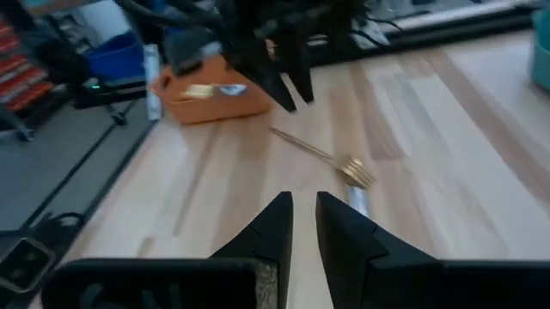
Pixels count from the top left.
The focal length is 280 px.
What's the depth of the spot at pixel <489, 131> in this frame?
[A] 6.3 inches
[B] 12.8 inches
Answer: [B]
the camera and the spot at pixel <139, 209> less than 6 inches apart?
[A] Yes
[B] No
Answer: [B]
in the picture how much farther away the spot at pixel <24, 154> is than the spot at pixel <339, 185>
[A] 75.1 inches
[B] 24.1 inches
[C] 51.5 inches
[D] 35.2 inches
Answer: [A]
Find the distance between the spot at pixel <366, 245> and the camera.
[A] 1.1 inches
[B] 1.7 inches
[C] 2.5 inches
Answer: [C]
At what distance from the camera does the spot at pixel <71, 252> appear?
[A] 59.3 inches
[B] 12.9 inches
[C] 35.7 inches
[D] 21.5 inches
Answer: [B]
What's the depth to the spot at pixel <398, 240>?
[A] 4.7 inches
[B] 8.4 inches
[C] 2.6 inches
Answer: [C]
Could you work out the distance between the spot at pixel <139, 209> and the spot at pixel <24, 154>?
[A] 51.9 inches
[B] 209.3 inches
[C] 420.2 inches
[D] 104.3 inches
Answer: [D]
